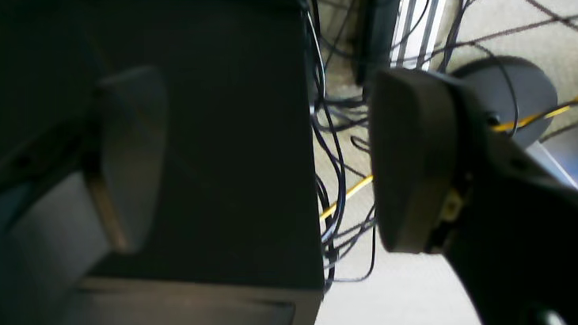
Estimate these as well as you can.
<question>How far back from the lens is point [432, 147]?</question>
<answer>8.2 cm</answer>
<question>How far back from the lens is point [440, 185]?</question>
<answer>8.4 cm</answer>
<question>How far back from the lens is point [404, 116]?</question>
<answer>9.0 cm</answer>
<question>How far back from the lens is point [59, 238]?</question>
<answer>7.9 cm</answer>
<question>How far back from the lens is point [62, 195]?</question>
<answer>7.7 cm</answer>
<question>How far back from the lens is point [415, 177]?</question>
<answer>8.5 cm</answer>
